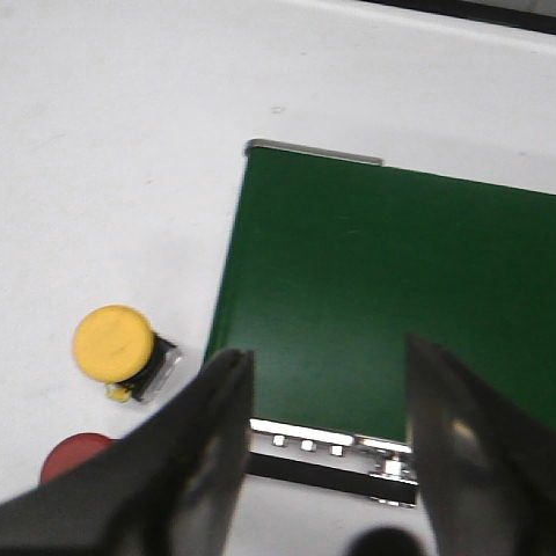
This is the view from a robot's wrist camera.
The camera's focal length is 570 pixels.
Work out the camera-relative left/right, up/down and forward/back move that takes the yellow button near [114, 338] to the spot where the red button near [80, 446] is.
Left by 8 millimeters, down by 46 millimeters and back by 19 millimeters

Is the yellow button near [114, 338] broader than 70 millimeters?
No

